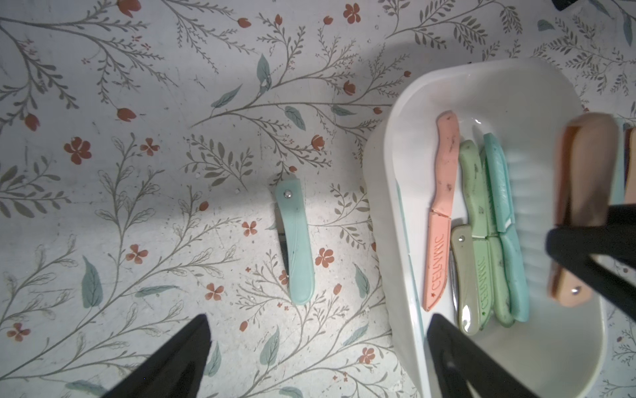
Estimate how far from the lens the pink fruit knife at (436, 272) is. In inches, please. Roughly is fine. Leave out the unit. 8
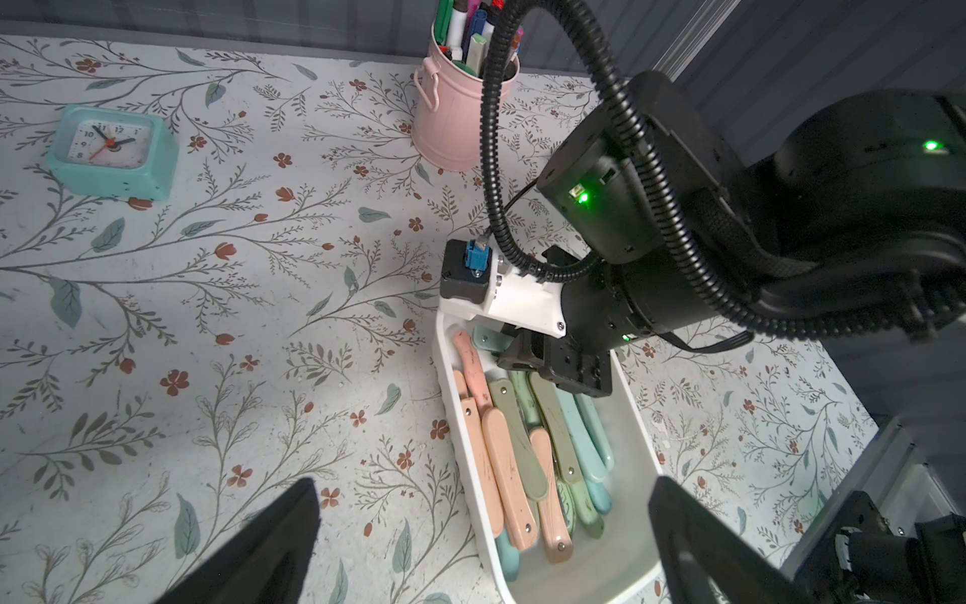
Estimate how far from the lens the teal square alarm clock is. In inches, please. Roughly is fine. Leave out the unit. 10
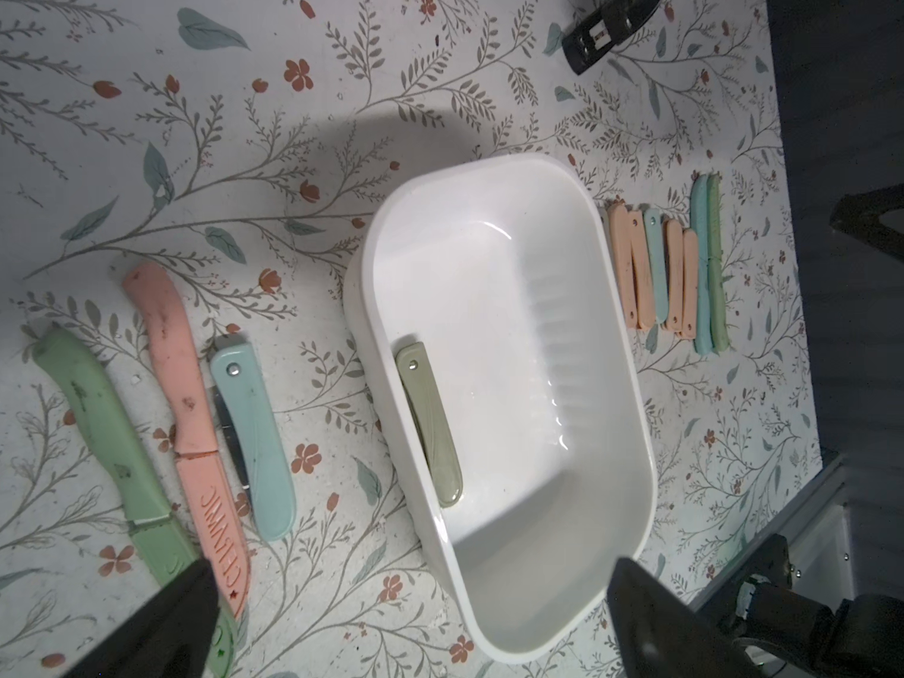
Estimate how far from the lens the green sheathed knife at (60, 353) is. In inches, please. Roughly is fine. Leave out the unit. 7
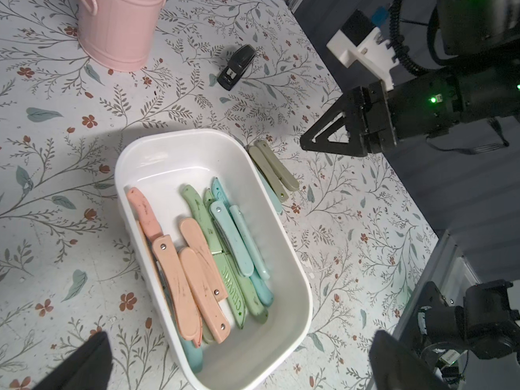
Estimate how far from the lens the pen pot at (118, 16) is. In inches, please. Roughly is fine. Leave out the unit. 12
